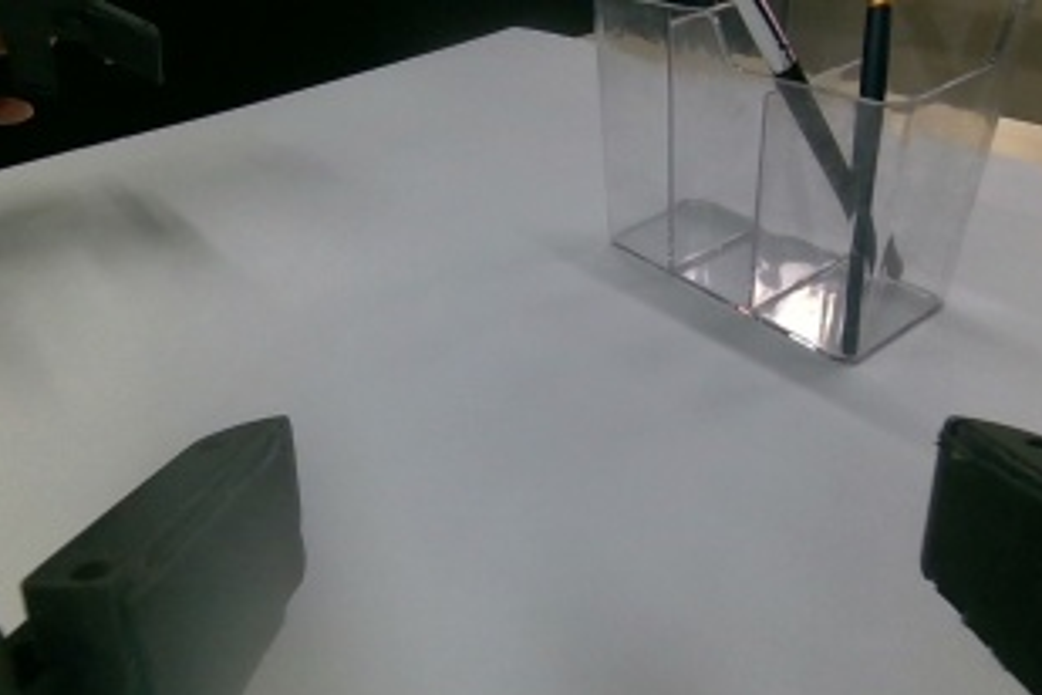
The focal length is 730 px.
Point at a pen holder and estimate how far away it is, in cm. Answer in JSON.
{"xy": [804, 167], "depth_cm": 21.5}
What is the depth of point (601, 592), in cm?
18.3
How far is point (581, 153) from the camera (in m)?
0.402
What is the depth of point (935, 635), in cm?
16.4
